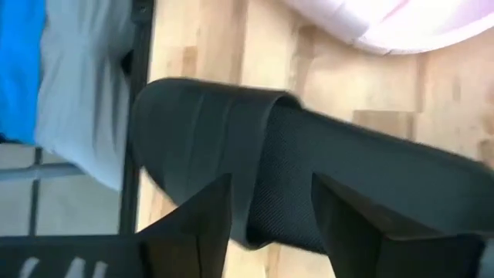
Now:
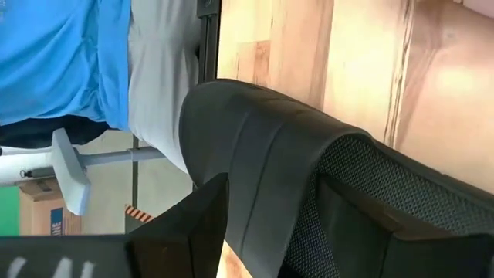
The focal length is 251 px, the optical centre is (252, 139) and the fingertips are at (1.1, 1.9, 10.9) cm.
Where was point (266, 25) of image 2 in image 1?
[193, 33]
